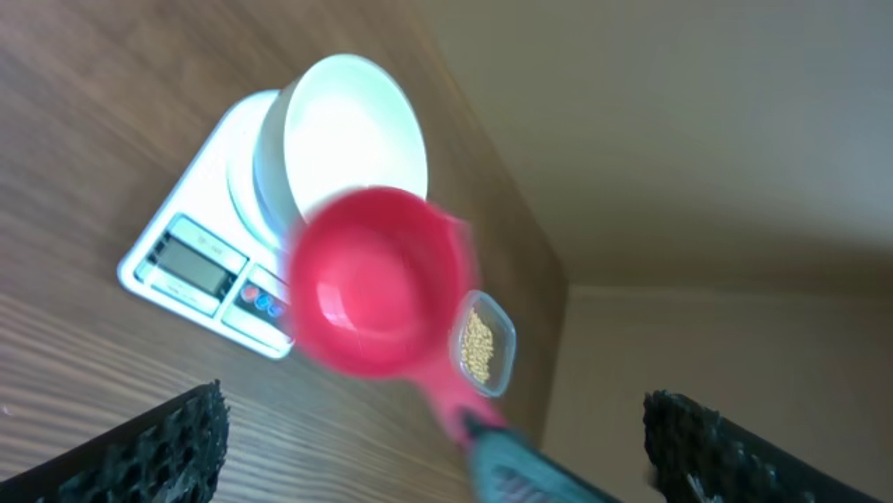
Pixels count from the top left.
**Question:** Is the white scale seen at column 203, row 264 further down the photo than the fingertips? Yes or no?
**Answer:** No

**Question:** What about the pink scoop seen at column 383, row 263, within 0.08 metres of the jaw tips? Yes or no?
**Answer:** No

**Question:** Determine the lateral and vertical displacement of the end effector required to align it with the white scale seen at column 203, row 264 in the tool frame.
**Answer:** Left by 0.183 metres, then down by 0.084 metres

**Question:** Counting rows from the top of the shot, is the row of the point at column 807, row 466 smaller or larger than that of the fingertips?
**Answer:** Larger

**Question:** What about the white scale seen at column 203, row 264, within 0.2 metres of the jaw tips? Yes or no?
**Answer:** No

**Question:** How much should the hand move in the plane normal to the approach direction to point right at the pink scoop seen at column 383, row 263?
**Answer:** Left by 0.032 metres, then down by 0.033 metres

